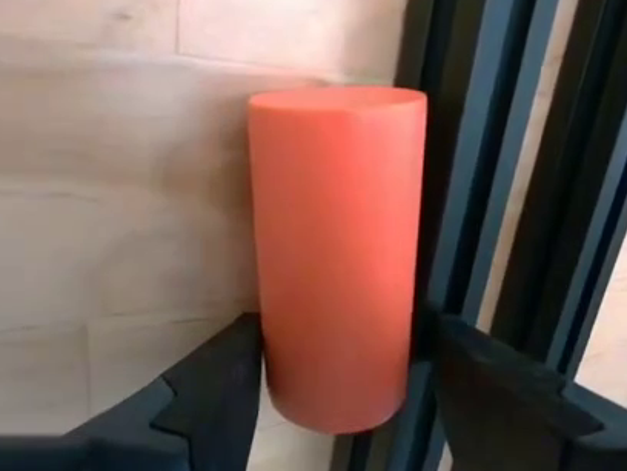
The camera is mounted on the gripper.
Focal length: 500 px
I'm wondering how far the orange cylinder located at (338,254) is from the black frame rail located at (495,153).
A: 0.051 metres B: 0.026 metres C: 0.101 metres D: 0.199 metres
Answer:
A
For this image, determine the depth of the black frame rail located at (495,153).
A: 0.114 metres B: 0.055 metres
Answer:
A
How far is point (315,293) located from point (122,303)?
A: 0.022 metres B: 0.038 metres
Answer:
B
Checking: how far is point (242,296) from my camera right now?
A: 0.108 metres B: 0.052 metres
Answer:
A
